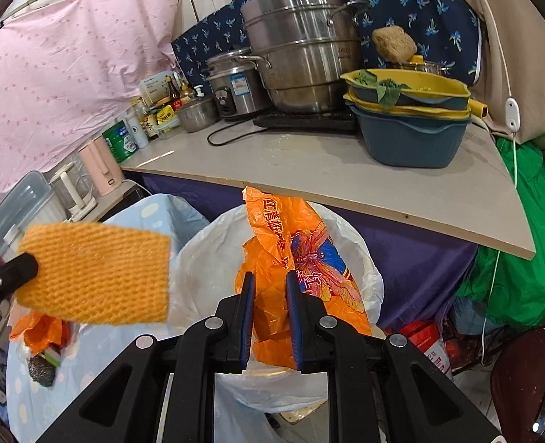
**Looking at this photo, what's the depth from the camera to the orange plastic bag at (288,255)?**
14.9 cm

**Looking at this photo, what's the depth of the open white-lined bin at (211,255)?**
32.8 cm

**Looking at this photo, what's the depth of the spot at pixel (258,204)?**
17.8 cm

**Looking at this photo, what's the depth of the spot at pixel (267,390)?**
17.3 cm

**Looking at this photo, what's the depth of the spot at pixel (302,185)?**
35.0 cm

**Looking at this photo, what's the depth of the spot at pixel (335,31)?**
33.8 cm

